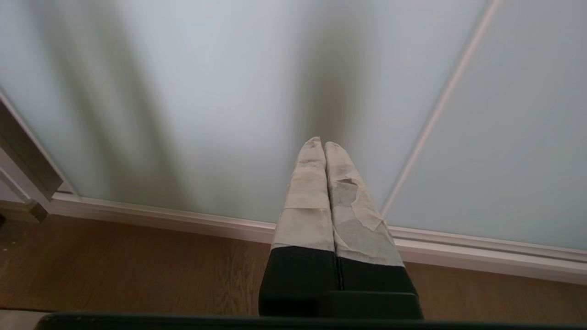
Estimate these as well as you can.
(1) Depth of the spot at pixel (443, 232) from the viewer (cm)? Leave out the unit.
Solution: 74
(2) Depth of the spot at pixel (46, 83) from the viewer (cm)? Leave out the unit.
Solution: 52
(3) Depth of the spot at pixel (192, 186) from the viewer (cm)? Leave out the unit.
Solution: 69
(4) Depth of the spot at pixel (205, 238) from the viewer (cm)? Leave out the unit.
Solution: 80
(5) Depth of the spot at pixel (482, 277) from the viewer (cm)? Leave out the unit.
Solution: 82
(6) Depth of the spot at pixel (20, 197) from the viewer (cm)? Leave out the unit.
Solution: 73
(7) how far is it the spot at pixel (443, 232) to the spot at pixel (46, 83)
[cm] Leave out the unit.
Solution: 90
